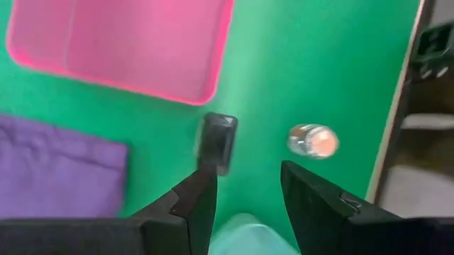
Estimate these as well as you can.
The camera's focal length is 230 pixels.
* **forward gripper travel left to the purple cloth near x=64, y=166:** 13.0 cm
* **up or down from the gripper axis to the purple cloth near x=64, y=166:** down
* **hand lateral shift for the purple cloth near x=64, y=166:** left 19.7 cm
